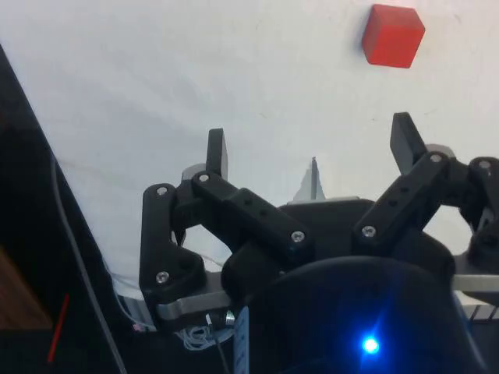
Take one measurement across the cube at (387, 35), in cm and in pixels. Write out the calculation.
Actual span ≈ 6.8 cm
Edges: (363, 32), (421, 40)
Span in the image = √((421 - 363)² + (40 - 32)²) = 59 px
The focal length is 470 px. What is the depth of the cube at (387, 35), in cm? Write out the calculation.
Depth = focal length · actual span / span in the image = 470 · 6.8 / 59 = 54.2 cm
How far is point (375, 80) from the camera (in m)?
0.608
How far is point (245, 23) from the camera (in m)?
0.551
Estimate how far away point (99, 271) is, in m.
1.044
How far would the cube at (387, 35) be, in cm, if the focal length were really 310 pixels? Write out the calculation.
Depth = focal length · actual span / span in the image = 310 · 6.8 / 59 = 35.7 cm
